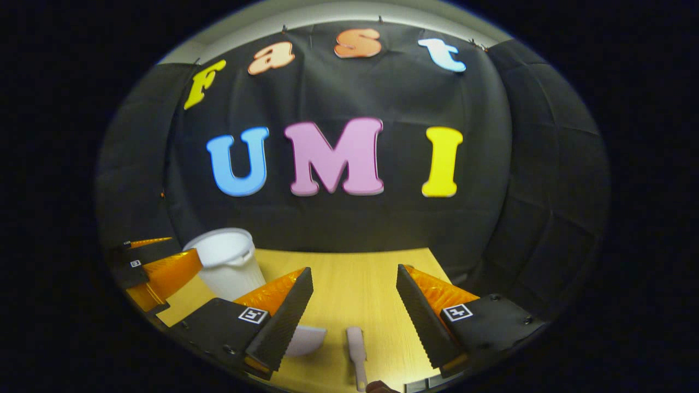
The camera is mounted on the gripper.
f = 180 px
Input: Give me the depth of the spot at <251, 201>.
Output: 47.8 centimetres
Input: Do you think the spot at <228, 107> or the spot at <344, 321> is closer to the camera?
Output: the spot at <344, 321>
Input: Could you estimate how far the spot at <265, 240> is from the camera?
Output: 53.0 centimetres
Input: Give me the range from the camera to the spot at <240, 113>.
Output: 37.8 centimetres
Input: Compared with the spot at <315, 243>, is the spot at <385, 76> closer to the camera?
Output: yes
